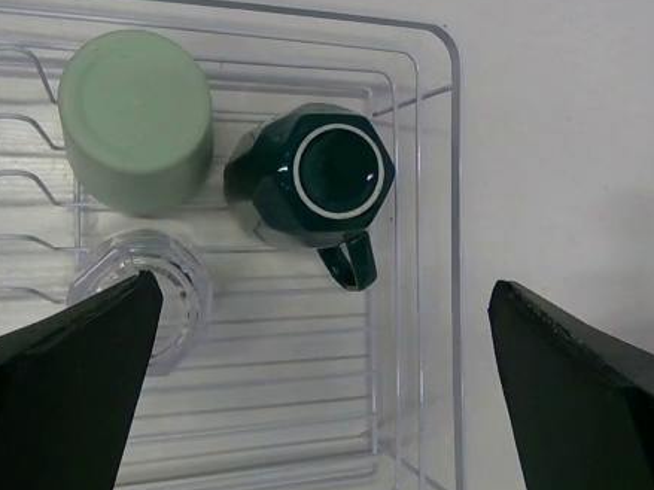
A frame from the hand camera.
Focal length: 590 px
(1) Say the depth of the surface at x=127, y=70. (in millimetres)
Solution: about 237 millimetres
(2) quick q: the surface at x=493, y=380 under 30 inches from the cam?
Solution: yes
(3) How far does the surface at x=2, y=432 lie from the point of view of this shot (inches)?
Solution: about 3.4 inches
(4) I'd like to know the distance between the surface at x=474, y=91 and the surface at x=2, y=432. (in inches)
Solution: about 16.9 inches
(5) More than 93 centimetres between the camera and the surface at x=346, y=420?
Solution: no
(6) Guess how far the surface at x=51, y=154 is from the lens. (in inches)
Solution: about 14.6 inches
